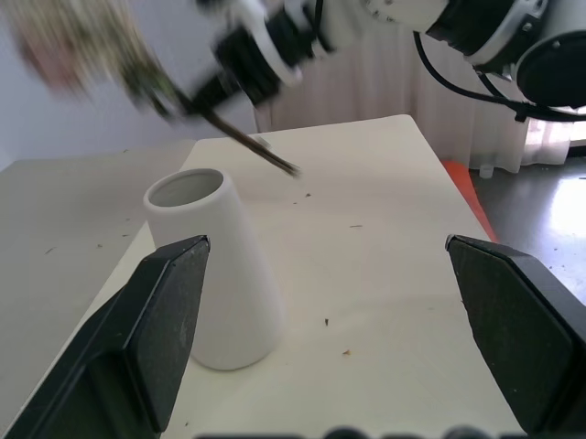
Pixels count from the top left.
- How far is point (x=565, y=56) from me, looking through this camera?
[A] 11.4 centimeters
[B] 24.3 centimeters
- B
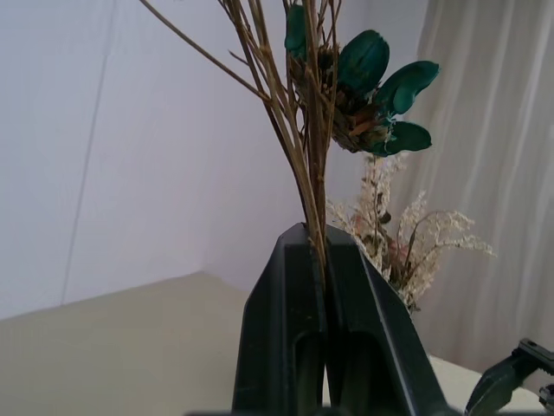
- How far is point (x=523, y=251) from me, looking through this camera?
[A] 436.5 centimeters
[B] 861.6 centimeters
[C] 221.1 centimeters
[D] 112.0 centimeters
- D
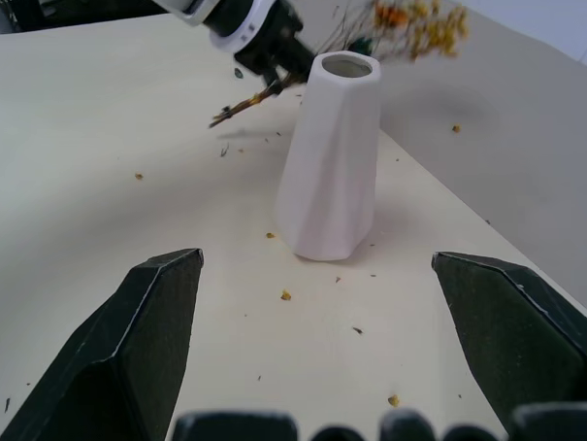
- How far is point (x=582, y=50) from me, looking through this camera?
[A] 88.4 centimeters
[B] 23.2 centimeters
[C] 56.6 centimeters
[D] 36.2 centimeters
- C
